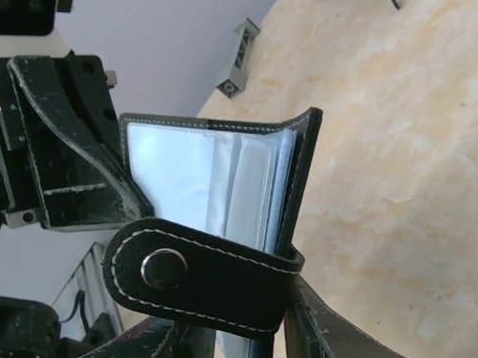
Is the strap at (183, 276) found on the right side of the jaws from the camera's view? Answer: nope
